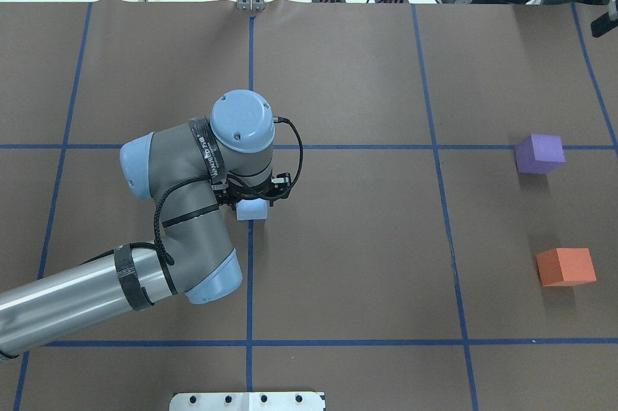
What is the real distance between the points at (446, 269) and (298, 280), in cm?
29.1
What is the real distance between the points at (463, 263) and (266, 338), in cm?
41.1
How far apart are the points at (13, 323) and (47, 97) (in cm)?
63.5
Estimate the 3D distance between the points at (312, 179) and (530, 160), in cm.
44.4
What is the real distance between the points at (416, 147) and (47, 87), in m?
0.834
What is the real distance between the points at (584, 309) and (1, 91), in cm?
129.0
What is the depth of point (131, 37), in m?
0.999
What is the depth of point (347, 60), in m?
0.983
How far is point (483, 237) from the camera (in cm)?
82.8
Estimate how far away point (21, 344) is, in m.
0.467
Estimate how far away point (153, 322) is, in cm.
76.7
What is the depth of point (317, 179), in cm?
87.1
